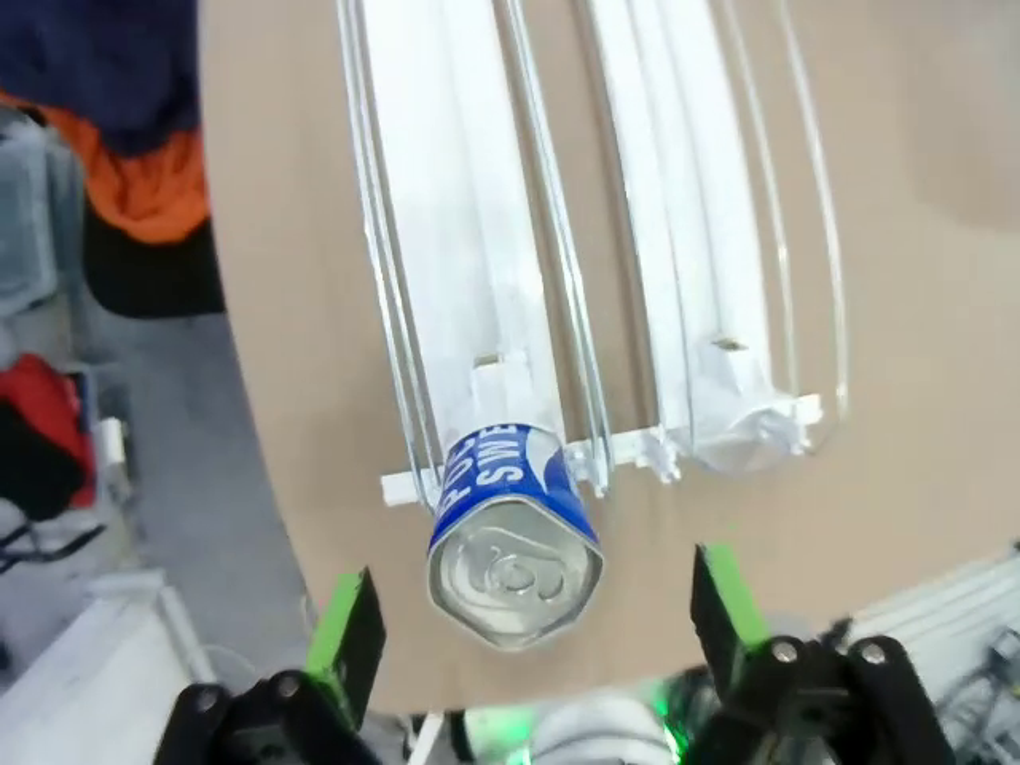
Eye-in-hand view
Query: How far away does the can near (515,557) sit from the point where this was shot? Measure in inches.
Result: 6
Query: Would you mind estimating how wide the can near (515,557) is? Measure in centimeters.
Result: 5
